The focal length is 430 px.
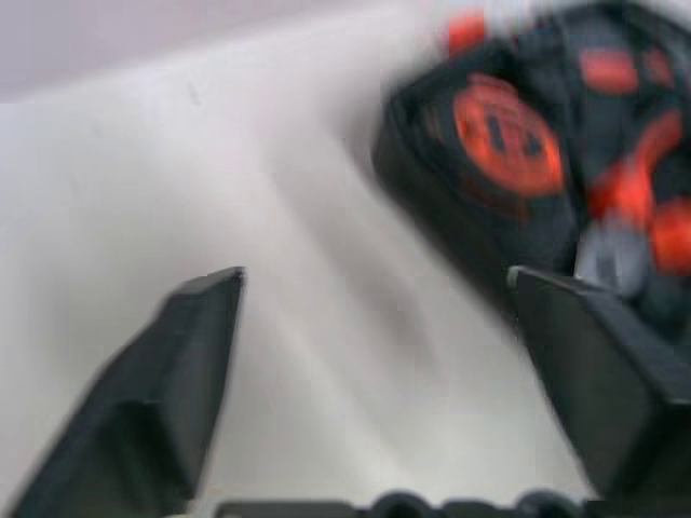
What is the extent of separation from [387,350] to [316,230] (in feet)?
0.168

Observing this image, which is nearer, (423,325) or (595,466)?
(595,466)

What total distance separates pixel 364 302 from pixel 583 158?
11.0cm

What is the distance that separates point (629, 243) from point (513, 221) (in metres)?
0.048

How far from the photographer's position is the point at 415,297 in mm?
157

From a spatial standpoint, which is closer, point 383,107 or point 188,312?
point 188,312

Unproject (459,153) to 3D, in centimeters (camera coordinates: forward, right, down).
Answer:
(15.8, 4.3, -4.0)

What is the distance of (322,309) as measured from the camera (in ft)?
0.482

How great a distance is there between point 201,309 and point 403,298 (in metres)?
0.094

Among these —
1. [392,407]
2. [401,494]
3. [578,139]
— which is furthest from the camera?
[578,139]

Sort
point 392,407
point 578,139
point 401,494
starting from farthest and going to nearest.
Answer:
1. point 578,139
2. point 392,407
3. point 401,494

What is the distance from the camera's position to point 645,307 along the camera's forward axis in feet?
0.497

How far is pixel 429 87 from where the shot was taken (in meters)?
0.166

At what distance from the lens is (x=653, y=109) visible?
0.606ft

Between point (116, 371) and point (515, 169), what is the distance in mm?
146

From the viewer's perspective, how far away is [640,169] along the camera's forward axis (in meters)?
0.170

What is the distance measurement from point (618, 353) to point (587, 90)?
0.161m

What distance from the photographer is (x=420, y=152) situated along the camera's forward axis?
157mm

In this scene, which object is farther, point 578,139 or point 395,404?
point 578,139

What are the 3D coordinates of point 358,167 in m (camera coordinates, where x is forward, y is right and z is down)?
(0.178, 0.006, -0.039)

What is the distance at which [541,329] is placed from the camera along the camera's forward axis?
0.088 meters

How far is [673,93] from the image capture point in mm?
187

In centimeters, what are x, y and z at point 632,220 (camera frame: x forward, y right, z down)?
(16.3, 11.2, -1.5)
